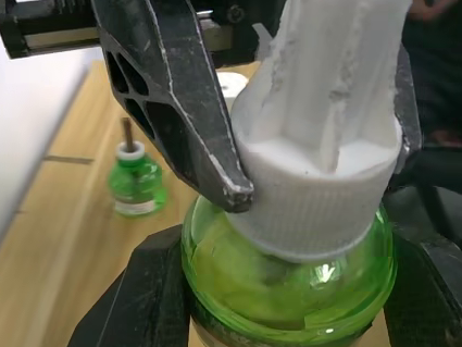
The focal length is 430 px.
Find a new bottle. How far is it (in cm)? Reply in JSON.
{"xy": [284, 297], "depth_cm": 6.9}
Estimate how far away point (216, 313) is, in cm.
7.2
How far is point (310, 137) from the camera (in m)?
0.06
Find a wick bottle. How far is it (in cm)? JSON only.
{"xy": [133, 180], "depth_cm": 31.7}
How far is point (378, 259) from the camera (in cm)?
7.4
